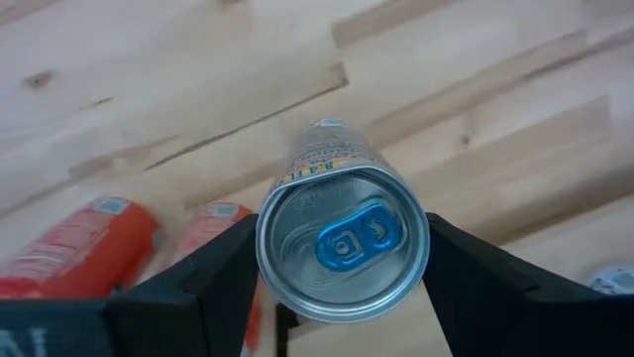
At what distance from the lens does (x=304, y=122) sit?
0.819 feet

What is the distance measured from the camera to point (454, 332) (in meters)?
0.081

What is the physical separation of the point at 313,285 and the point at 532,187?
0.908 ft

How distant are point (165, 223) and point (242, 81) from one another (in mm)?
131

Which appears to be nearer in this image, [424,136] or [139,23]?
[139,23]

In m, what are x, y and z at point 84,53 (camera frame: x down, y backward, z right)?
(-0.086, -0.219, -0.157)

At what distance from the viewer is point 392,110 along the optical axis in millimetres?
254

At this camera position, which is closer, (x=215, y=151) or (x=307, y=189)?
(x=307, y=189)

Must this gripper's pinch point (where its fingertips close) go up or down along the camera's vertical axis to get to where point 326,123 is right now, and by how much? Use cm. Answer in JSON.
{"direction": "up", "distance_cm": 6.0}

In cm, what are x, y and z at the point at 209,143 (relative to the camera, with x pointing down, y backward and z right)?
(-2.7, -24.7, -8.0)

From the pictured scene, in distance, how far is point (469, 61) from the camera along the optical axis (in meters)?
0.248

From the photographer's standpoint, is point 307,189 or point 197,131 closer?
point 307,189

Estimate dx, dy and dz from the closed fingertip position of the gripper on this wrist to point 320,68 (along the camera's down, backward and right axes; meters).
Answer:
(-0.099, -0.129, -0.006)

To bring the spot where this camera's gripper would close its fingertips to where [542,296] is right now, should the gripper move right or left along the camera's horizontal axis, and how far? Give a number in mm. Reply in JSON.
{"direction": "right", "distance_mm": 30}

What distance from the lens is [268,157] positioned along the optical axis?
10.07 inches

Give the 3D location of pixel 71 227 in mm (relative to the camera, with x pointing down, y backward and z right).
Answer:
(30, -201, -152)

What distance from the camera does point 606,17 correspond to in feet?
0.812

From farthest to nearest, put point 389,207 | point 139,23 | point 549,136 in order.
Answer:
point 549,136
point 139,23
point 389,207

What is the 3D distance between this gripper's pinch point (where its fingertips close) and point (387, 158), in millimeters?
170

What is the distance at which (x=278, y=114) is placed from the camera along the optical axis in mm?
246

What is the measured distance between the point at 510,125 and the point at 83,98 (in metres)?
0.331

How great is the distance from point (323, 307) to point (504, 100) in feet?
0.807

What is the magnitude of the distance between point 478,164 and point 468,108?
0.165ft

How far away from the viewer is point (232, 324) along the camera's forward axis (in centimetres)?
7.5

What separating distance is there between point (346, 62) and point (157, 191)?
0.581 feet

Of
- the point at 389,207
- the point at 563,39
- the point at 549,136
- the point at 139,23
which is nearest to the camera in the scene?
the point at 389,207

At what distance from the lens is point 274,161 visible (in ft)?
0.846
